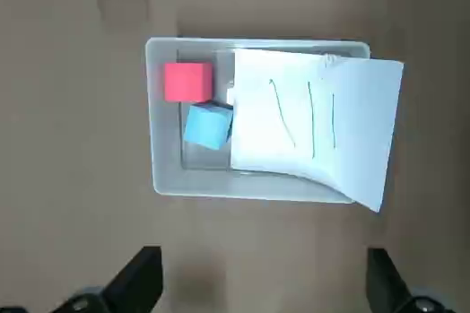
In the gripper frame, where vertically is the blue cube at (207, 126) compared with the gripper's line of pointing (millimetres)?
22 mm up
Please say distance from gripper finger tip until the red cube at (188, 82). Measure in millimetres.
about 439 mm
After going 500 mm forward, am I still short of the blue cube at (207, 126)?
nope
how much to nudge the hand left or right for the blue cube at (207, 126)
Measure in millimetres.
124 mm to the left
